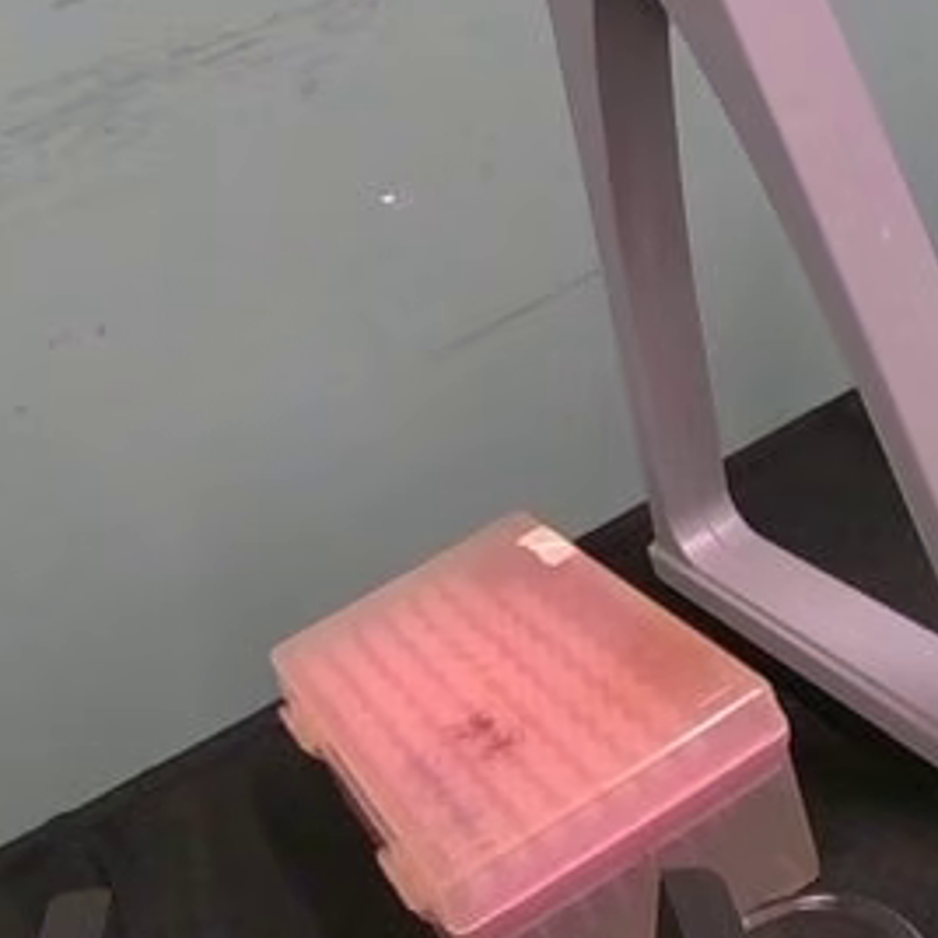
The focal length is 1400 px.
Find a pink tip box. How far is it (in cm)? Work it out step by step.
Location: (533, 736)
Edges: (383, 871), (719, 649)
Apparent size = √((719 − 383)² + (871 − 649)²) = 403 px
Actual size ≈ 8.0 cm
Distance = focal length × actual size / apparent size = 1400 × 8.0 / 403 = 27.8 cm
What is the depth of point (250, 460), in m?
0.727
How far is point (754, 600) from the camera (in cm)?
35.3
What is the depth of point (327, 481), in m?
0.741
